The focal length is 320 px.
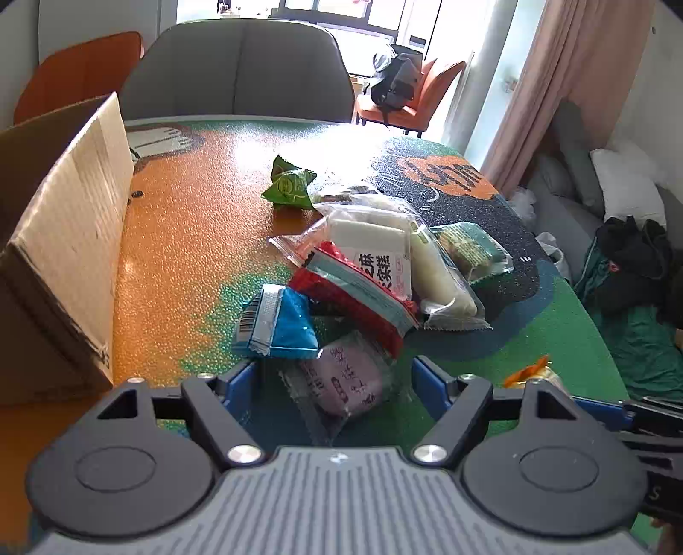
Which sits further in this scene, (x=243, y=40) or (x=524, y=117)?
(x=524, y=117)

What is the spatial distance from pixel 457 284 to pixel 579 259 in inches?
60.95

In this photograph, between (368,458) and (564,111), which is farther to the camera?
(564,111)

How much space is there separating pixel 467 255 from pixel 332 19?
3.131m

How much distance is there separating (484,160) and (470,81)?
0.487 metres

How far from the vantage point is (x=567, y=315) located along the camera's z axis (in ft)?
0.806

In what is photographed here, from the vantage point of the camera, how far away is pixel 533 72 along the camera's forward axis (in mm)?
1149

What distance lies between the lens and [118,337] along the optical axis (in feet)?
0.507

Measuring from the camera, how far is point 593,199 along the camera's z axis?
1.321m

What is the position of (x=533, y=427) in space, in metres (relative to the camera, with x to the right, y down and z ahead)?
(0.047, 0.034, 0.061)

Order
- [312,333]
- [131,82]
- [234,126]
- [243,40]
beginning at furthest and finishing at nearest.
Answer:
[243,40] → [131,82] → [234,126] → [312,333]

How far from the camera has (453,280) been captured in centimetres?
19.6

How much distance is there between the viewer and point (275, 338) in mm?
141

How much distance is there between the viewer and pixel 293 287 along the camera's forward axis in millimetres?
166

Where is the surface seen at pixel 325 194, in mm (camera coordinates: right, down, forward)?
(-10, -77, 256)

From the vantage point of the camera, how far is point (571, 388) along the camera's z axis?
188 mm

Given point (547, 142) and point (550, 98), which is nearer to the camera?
point (550, 98)

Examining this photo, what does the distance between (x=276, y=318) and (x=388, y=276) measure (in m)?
0.073

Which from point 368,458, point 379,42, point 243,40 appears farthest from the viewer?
point 379,42

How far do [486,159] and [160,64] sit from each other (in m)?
1.751

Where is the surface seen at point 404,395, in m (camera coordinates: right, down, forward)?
(0.037, 0.061, 0.167)

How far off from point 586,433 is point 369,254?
15.4 centimetres

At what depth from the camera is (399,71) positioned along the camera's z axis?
1463mm
